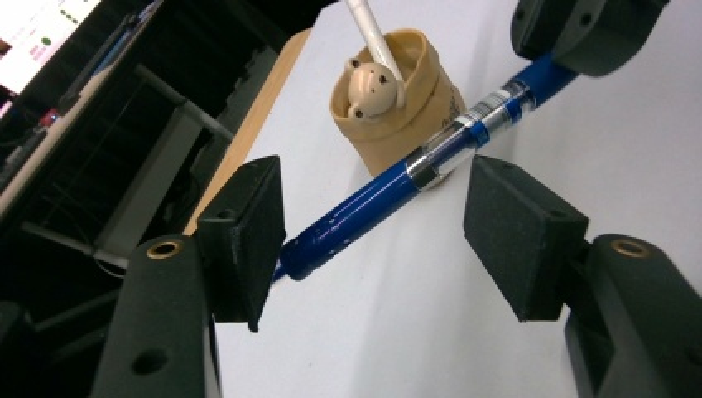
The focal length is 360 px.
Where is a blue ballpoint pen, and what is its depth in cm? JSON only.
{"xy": [535, 85], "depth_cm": 10.1}
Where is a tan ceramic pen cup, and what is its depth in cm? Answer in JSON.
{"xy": [386, 136], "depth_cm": 21.8}
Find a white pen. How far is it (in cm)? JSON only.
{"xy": [366, 24], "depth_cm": 23.4}
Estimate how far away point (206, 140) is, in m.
2.31
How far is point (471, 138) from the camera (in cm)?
10.0
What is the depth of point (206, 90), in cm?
229.0
